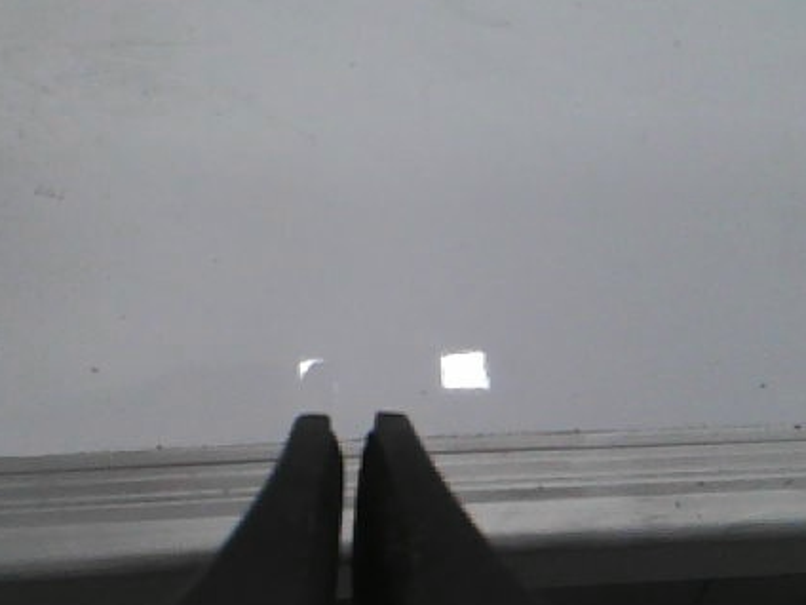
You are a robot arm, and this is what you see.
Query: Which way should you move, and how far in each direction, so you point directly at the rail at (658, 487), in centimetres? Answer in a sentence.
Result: For a straight-on approach to the rail at (658, 487), shift the end effector 5.9 centimetres right and 4.0 centimetres down.
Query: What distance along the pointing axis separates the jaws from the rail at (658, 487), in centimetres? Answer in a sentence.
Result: The forward offset of the rail at (658, 487) from the gripper's fingertips along the gripper's axis is 5.2 centimetres.
